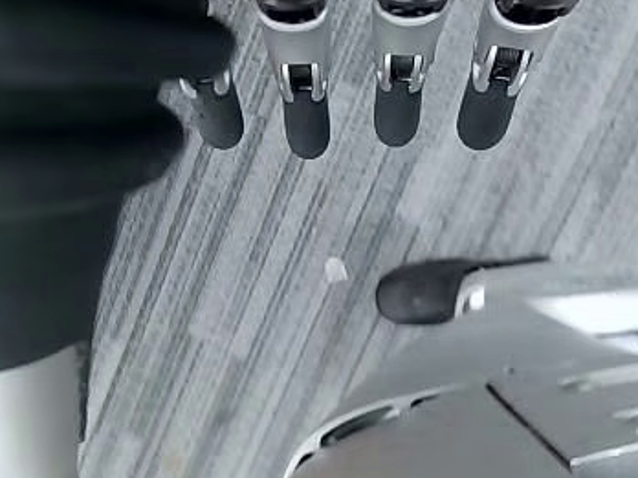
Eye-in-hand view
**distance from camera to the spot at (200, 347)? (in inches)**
about 26.3 in

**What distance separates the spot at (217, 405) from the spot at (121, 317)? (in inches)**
about 6.2 in

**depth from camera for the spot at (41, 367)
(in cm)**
about 6.8 cm

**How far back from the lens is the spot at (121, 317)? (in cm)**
about 68.5 cm

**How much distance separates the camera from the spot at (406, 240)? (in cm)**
about 62.7 cm

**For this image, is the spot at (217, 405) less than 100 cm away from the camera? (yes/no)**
yes

